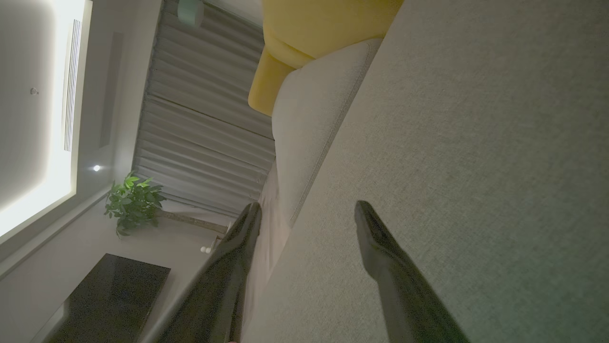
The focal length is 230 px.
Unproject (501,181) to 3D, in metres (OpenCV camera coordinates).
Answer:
(0.113, -0.006, 0.132)

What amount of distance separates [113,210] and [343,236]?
12.263ft

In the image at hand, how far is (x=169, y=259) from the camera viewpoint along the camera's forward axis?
9.699 ft

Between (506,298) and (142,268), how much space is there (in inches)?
129.07

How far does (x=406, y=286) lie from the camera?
0.067 meters

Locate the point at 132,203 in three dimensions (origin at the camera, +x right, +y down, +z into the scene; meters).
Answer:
(-2.284, 0.163, 3.074)

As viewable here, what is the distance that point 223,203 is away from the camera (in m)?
4.161

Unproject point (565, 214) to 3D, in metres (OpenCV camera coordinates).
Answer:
(0.120, 0.011, 0.102)

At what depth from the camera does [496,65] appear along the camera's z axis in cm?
15.3

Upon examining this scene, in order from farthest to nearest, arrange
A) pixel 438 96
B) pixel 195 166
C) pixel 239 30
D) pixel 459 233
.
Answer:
pixel 195 166, pixel 239 30, pixel 438 96, pixel 459 233

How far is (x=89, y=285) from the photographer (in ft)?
7.265

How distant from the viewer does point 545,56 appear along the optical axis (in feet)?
0.413

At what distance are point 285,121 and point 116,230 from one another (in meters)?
3.039

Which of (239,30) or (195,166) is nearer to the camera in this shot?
(239,30)

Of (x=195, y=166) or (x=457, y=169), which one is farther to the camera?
(x=195, y=166)

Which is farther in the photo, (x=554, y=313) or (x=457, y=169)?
(x=457, y=169)

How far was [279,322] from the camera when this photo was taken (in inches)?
13.99

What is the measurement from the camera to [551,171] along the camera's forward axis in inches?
4.38

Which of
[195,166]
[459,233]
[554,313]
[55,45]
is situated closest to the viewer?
[554,313]

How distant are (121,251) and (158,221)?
0.725 meters

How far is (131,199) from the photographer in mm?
3051

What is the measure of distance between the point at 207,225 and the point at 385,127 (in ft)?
12.266

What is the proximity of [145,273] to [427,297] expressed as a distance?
3221 millimetres
